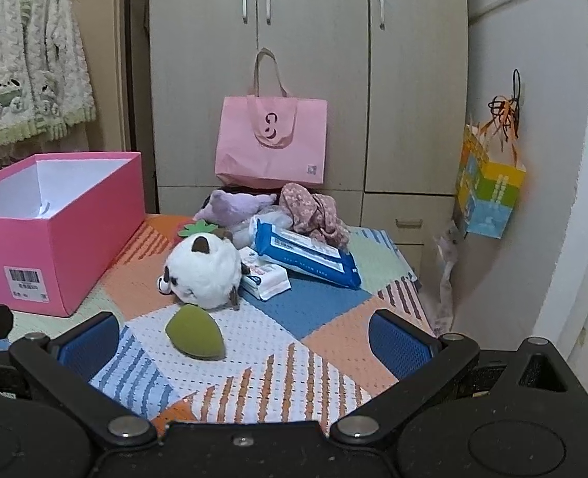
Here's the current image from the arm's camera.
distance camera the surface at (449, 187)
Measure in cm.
129.2 cm.
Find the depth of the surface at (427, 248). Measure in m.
1.351 m.
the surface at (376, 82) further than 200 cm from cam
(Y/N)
N.
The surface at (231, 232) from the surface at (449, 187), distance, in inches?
40.6 in.
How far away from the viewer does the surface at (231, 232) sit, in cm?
50.1 cm.
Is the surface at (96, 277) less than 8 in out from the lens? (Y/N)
N.
